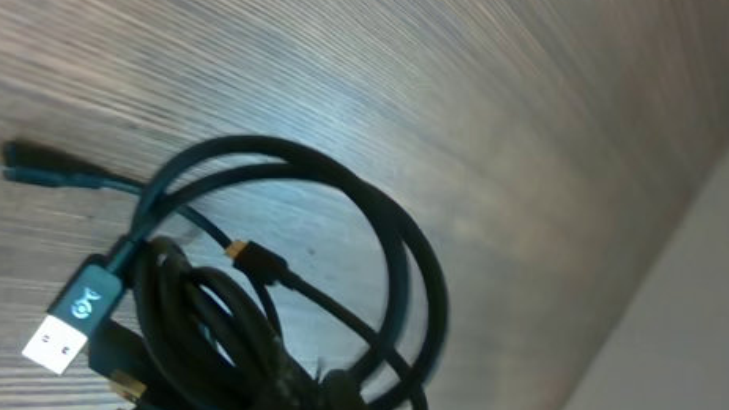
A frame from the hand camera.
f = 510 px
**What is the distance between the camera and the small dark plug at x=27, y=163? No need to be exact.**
7 inches.

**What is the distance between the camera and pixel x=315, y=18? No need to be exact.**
10 inches.

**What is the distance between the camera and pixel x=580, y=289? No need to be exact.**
26 inches.

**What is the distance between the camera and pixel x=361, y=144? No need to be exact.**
12 inches.

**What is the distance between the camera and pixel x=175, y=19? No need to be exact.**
8 inches.

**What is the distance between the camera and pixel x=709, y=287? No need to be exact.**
31 inches.

